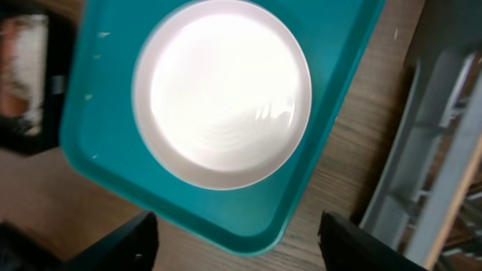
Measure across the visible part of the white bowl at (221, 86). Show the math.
True span ≈ 19.6 cm
Edge pixels: (132, 94), (311, 94)
Span in the image = 311 - 132 = 179 px
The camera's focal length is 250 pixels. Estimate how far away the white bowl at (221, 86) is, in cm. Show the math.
Distance from the camera = focal length × true span / span in the image = 250 × 19.6 / 179 = 27.4 cm
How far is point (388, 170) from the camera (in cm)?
19.0
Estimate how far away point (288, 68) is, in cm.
23.7
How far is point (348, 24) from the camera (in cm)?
22.0
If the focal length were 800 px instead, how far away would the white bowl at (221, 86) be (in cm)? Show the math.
Distance from the camera = focal length × true span / span in the image = 800 × 19.6 / 179 = 87.6 cm
